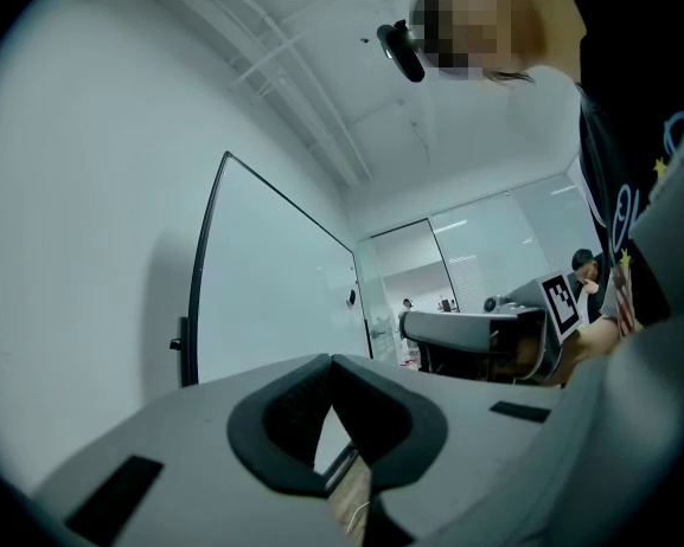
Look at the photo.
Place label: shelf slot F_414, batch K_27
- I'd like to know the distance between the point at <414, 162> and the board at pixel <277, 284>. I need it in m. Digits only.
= 2.98
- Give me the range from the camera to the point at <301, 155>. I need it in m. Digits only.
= 1.80
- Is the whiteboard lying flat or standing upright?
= Standing upright
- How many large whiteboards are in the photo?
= One
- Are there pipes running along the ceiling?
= Yes
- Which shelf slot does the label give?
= F_414
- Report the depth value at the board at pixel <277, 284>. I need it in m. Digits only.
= 0.55
